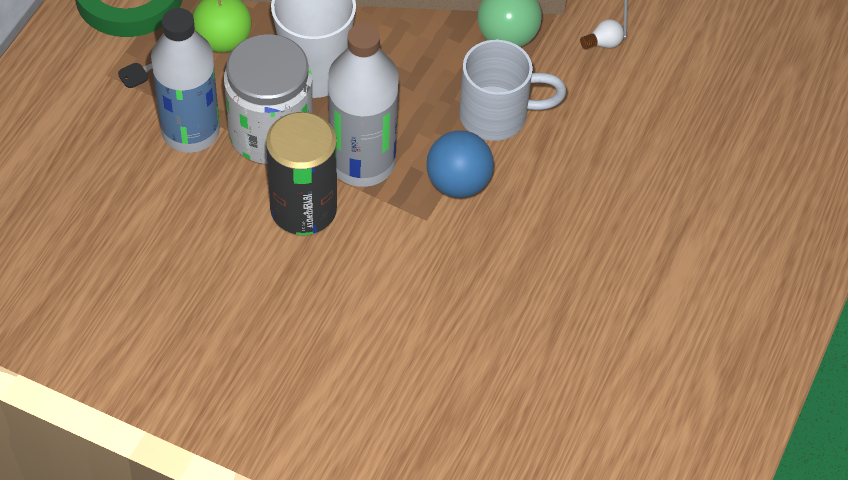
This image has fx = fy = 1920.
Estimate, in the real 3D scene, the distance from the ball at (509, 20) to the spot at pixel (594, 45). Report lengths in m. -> 0.10m
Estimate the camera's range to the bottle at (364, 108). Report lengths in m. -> 1.81m
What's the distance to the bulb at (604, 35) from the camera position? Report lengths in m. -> 2.01m
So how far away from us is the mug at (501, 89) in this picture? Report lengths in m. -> 1.99m
